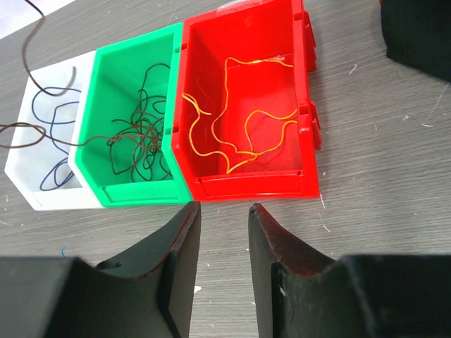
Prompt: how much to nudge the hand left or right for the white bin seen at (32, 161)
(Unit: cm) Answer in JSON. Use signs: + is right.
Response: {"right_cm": -24.9}

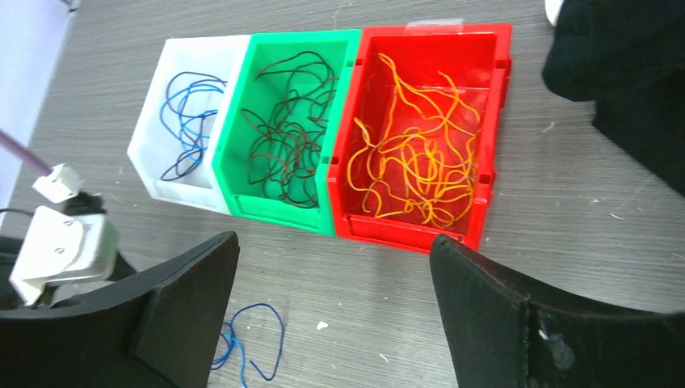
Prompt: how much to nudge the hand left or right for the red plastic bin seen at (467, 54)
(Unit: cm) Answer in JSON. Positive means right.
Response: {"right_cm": 11.1}

